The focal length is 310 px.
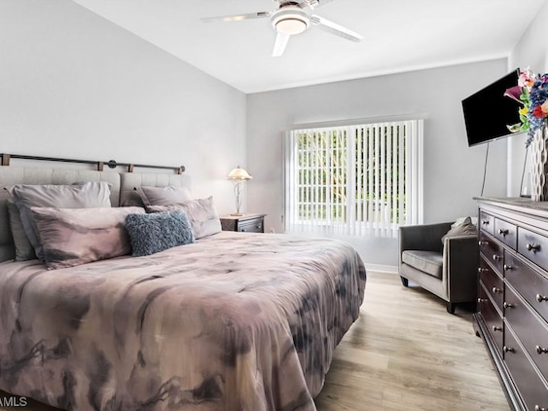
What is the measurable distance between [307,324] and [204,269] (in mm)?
651

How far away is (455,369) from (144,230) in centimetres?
229

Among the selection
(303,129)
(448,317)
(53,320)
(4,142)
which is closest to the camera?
(53,320)

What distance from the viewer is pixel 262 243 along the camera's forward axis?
8.49 ft

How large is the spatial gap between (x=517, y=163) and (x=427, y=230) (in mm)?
1155

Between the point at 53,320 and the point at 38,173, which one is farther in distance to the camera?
the point at 38,173

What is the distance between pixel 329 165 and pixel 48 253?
370 cm

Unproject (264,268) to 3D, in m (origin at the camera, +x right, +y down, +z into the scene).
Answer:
(-0.06, 0.36, 1.77)

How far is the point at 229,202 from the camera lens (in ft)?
15.9

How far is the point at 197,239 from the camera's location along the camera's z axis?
114 inches

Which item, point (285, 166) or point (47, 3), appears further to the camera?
point (285, 166)

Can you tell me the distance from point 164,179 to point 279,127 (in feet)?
7.53

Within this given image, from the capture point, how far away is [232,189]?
490 centimetres

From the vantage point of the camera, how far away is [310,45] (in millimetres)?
3408

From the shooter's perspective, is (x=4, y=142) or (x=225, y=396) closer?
(x=225, y=396)

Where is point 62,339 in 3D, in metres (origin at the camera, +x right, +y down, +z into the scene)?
(-1.03, 0.65, 1.50)

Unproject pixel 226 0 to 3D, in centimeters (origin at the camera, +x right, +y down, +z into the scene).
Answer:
(-40, -172, 260)

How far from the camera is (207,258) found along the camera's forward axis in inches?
80.4

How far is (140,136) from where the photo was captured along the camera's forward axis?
3.26m

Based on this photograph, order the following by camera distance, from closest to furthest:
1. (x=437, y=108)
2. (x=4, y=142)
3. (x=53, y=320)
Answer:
(x=53, y=320) < (x=4, y=142) < (x=437, y=108)

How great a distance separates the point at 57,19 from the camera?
249 cm

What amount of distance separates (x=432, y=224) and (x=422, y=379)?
225 cm

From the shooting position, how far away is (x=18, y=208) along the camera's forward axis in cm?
200
